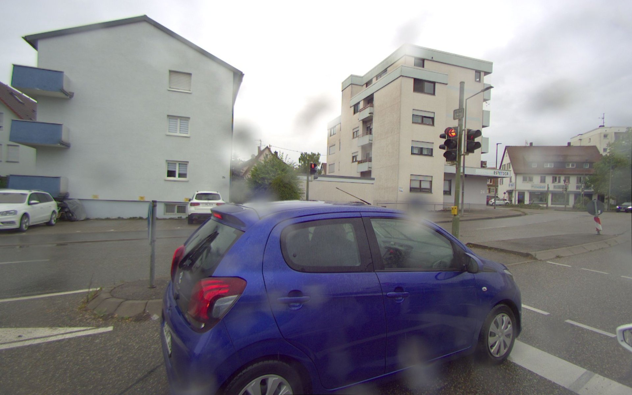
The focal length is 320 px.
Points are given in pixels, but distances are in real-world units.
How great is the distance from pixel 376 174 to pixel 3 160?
1365 inches

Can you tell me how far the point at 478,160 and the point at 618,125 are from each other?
56.2 m

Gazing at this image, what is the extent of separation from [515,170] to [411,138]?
163 feet

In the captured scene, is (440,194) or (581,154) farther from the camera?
(581,154)

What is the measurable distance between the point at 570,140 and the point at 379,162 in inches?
2812

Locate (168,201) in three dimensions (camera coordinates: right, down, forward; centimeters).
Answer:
(-915, 13, 1979)

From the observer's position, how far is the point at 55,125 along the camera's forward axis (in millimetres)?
16724

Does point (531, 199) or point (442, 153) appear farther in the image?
point (531, 199)

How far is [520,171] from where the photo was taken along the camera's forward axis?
6777cm

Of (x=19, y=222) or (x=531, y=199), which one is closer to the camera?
(x=19, y=222)

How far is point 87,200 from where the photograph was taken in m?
18.3

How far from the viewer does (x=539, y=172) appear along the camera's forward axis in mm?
67015

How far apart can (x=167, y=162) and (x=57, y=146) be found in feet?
18.0

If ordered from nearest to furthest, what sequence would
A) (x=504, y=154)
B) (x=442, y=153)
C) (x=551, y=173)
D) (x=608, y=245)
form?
(x=442, y=153) → (x=608, y=245) → (x=551, y=173) → (x=504, y=154)

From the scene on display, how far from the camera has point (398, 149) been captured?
96.1 ft

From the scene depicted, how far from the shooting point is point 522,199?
222ft

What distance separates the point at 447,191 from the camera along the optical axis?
33.4 meters

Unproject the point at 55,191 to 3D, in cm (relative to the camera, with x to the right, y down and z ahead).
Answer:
(-1357, -42, 1676)

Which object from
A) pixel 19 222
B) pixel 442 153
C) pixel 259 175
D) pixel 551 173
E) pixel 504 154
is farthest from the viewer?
pixel 504 154

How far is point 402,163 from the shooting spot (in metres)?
29.4

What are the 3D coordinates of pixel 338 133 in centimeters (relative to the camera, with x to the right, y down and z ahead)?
(293, -936, 4747)

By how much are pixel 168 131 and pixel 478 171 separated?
28.5 metres

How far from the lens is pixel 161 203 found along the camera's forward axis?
19556 millimetres
